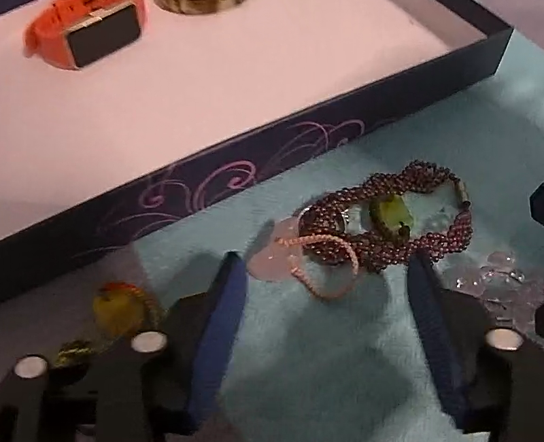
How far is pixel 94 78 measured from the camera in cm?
18.8

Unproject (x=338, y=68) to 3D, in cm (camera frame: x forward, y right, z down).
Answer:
(19.2, 3.2, -7.4)

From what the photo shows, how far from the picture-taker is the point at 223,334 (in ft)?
0.322

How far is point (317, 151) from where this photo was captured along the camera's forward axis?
159 mm

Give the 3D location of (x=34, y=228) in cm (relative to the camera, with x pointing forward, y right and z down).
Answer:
(11.2, -7.2, 0.5)

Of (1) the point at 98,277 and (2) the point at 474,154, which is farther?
(2) the point at 474,154

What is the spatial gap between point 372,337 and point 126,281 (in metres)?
0.083

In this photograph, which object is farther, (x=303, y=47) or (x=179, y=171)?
(x=303, y=47)

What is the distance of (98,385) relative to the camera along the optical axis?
6.9 centimetres

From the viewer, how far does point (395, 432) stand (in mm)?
111

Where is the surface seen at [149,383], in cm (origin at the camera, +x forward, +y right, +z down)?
(7.4, -2.4, 3.1)

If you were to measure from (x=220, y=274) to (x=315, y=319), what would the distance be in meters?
0.038

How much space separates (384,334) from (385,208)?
0.044 m

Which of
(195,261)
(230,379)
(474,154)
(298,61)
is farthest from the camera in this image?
(298,61)

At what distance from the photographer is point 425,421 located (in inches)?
4.40

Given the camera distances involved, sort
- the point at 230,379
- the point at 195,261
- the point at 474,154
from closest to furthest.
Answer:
the point at 230,379 < the point at 195,261 < the point at 474,154

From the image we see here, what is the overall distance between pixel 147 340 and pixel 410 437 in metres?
0.082

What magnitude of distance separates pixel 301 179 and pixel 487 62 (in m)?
0.113

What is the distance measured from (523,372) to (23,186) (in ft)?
0.594

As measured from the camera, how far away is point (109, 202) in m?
0.121

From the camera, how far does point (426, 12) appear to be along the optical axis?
0.211 metres

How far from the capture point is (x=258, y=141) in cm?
13.5

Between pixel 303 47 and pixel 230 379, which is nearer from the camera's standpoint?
pixel 230 379
